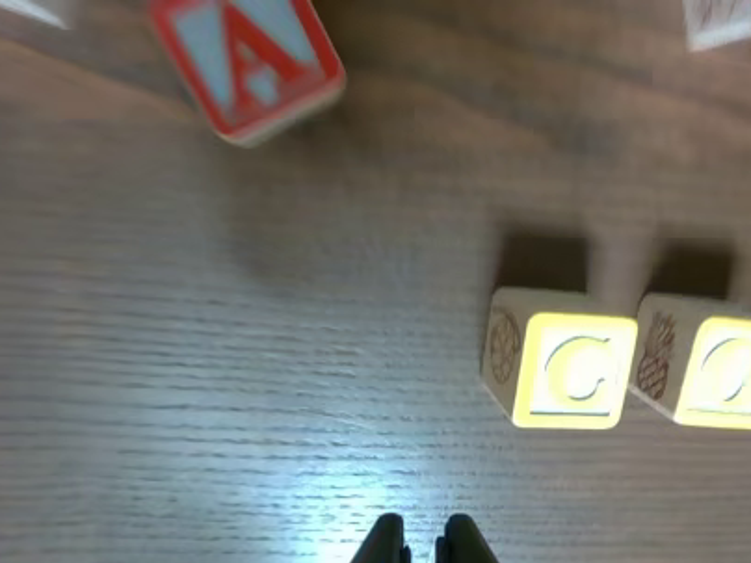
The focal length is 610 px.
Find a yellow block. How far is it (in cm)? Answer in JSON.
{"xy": [742, 346], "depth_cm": 15.9}
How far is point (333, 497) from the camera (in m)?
0.183
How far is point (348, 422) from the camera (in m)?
0.177
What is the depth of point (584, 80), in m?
0.163
